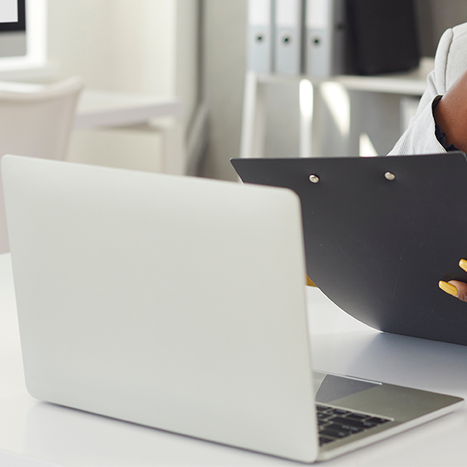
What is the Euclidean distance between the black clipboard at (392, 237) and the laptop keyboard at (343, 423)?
The laptop keyboard at (343, 423) lies at a distance from the black clipboard at (392, 237) of about 20.3 centimeters.

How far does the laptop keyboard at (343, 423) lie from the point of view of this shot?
From the viewpoint of this photo, the laptop keyboard at (343, 423) is 108.3 centimeters away.

